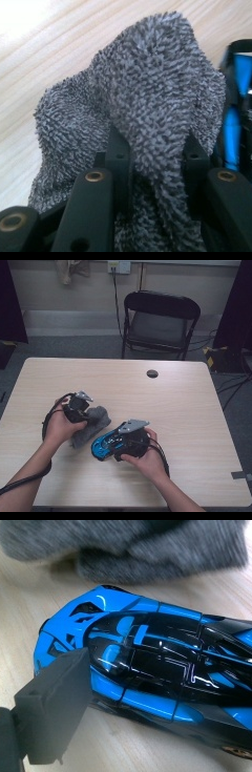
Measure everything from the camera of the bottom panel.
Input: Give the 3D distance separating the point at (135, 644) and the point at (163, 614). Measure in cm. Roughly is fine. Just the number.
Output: 3
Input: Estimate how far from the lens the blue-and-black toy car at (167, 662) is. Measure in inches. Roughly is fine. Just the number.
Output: 4
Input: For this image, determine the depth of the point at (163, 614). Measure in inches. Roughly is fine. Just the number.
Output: 5
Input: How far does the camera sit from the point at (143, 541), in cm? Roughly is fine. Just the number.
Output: 13
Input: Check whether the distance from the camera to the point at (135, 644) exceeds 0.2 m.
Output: no
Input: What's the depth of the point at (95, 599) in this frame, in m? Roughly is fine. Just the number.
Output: 0.14
